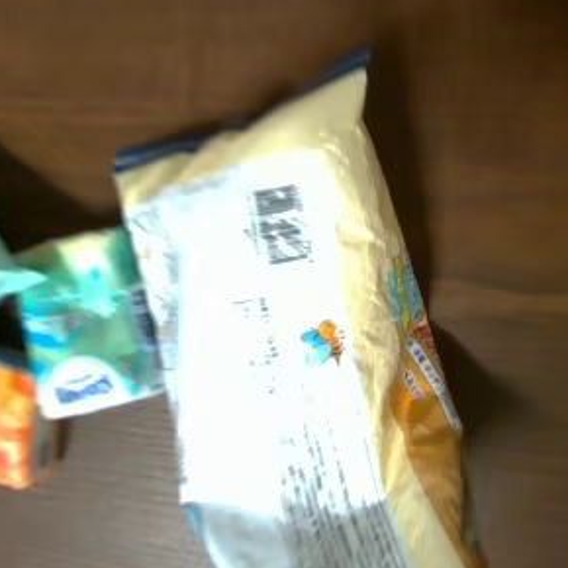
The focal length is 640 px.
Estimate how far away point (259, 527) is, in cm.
22.5
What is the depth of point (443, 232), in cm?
25.5
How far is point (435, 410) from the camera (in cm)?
22.7
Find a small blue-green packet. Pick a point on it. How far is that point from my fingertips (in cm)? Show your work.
Where the fingertips would meet: pixel (265, 497), depth: about 9.5 cm
Small blue-green packet: pixel (83, 308), depth: about 25.4 cm
Forward = object depth - fingertip depth = 25.4 - 9.5 = 15.9 cm
Right of the fingertips: about -7.3 cm
Down from the fingertips: about -1.7 cm
Straight-line distance = sqrt(forward^2 + right^2 + down^2) = sqrt(15.9^2 + (-7.3)^2 + (-1.7)^2) = 17.6 cm
